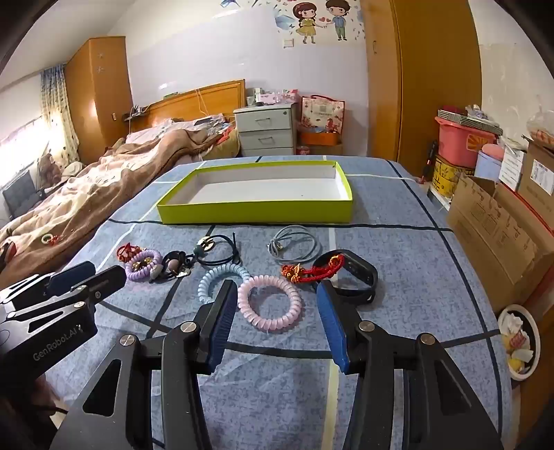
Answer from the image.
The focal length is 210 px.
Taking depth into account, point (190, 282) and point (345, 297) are 14.7 cm apart.
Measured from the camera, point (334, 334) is 8.0 cm away.
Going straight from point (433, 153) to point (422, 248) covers 98.5 cm.
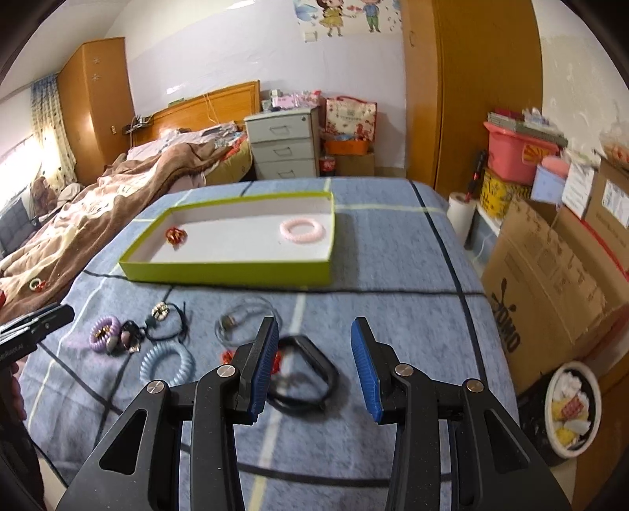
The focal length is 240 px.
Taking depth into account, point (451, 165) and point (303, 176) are 86.4 cm apart.
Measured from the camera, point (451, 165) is 86.3 cm away.
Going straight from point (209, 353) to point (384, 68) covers 184.6 cm.
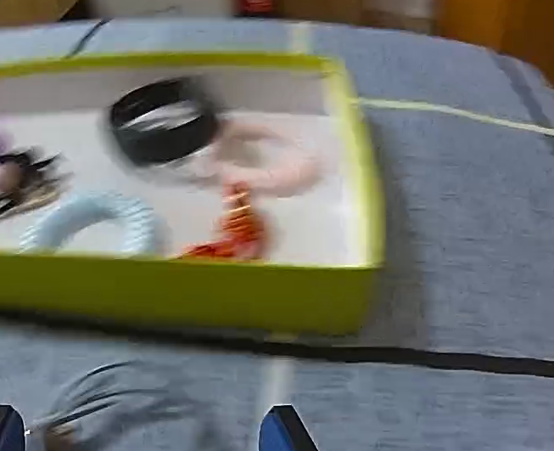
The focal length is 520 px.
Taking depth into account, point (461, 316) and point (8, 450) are 15.2 cm apart.
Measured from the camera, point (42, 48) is 34.4 cm away.
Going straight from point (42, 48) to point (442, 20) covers 136.5 cm.
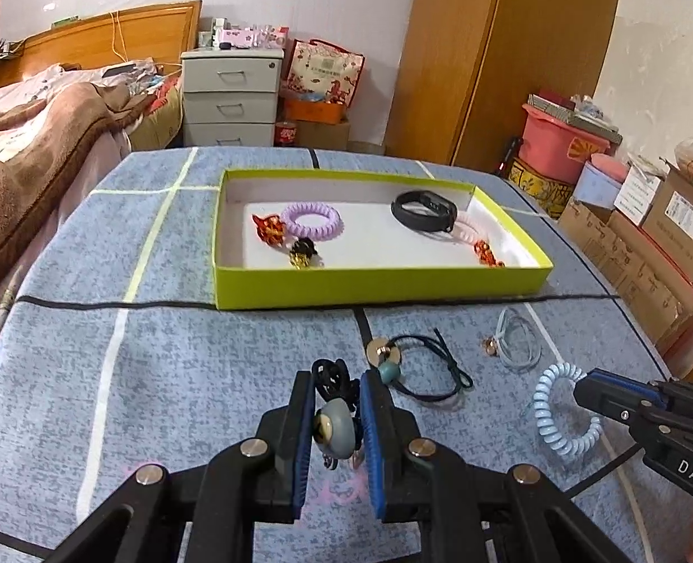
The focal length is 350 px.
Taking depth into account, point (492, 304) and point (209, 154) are 36.1 cm apart.
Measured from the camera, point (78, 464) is 11.0 cm away.
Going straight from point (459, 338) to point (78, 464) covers 24.1 cm.
